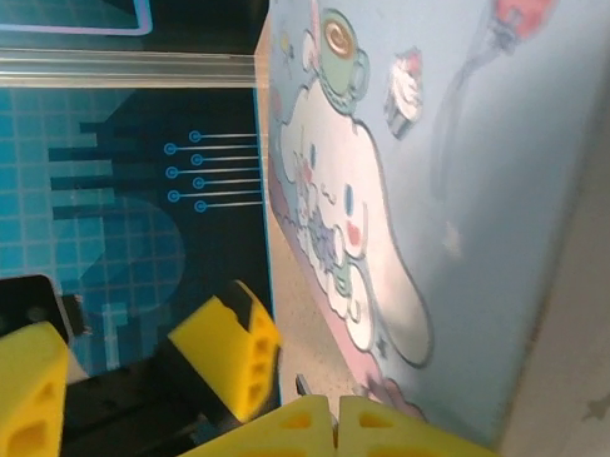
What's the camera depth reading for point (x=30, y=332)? The distance from the camera to point (x=30, y=332) is 5.8 inches.
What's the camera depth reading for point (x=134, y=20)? The distance from the camera to point (x=134, y=20) is 25.5 inches.
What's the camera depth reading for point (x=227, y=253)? The distance from the camera to point (x=227, y=253) is 30.7 inches.
